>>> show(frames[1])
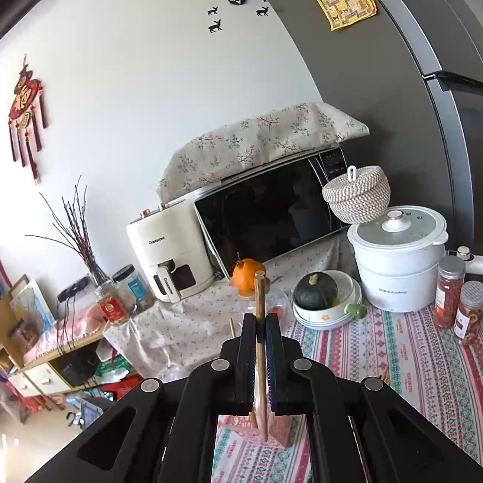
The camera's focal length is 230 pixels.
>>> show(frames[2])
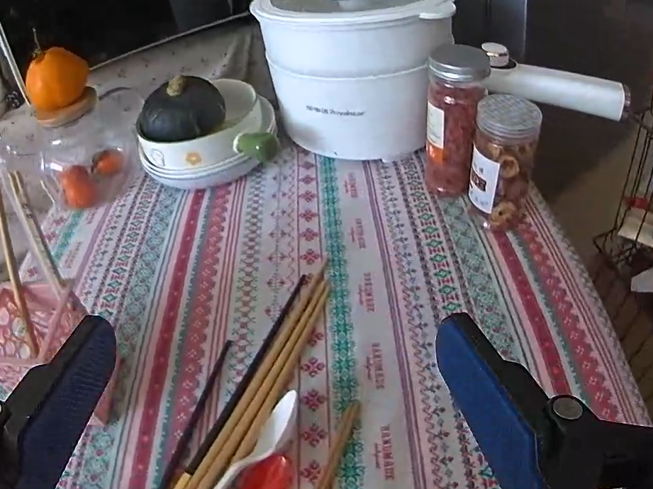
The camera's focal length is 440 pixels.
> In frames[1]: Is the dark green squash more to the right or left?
right
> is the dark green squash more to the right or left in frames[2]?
left
